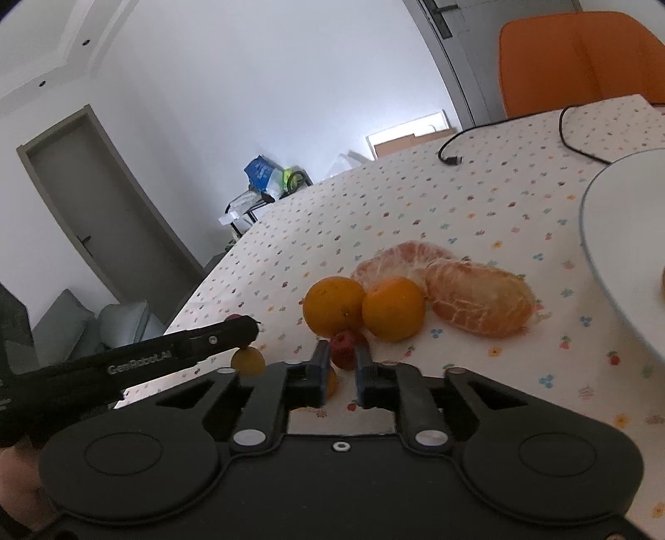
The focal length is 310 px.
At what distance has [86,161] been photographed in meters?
1.784

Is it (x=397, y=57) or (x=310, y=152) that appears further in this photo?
(x=310, y=152)

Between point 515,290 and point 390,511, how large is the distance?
0.410 ft

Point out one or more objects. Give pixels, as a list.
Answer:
- small red fruit [348, 348]

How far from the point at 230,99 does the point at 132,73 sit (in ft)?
3.309

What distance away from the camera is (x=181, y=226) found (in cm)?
253.2

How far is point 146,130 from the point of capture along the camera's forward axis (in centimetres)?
192.3

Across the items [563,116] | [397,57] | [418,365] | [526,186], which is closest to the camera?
[418,365]

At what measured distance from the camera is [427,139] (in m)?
1.454

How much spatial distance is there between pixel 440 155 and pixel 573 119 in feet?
0.654

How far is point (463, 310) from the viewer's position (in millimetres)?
155

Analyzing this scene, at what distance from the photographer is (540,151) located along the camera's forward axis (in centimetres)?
26.4

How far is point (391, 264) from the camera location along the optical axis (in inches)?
8.65

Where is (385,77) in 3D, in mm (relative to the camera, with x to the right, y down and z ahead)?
(220, -1017, 1341)

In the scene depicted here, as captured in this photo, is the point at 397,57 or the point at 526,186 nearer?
the point at 526,186

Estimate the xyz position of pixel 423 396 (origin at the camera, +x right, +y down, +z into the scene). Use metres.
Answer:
(0.021, 0.032, 0.075)

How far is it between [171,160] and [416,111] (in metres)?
1.863

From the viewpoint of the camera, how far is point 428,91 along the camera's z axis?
1.328 meters
